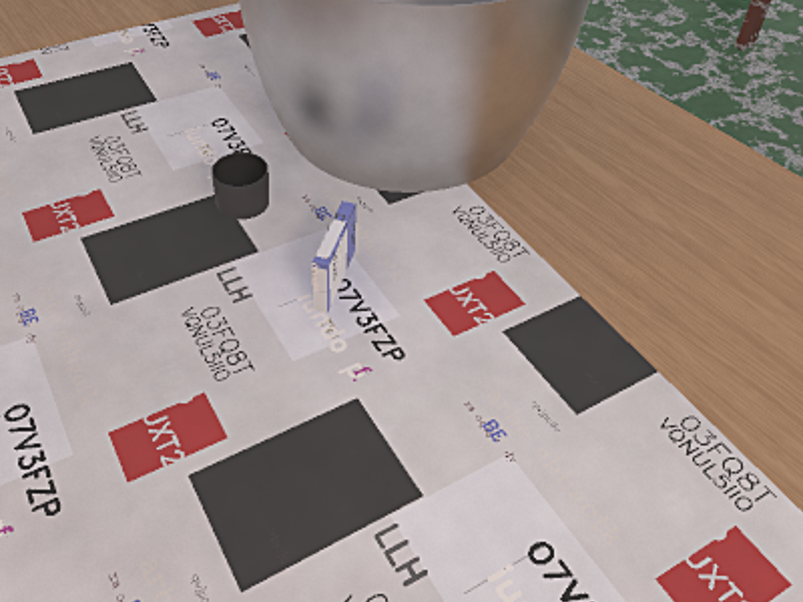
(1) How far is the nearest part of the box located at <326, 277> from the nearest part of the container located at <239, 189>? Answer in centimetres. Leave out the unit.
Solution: 6.4
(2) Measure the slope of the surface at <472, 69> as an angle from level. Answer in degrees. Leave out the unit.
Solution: 86
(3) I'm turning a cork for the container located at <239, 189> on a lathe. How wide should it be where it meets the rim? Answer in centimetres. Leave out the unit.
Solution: 3.6
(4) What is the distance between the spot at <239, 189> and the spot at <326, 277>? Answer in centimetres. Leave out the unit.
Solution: 10.2
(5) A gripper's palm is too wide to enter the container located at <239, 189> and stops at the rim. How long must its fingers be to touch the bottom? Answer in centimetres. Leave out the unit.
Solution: 2.6
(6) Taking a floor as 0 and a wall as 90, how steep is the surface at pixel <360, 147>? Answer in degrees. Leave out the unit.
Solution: 74
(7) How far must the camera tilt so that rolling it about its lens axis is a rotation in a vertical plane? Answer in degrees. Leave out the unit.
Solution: 48
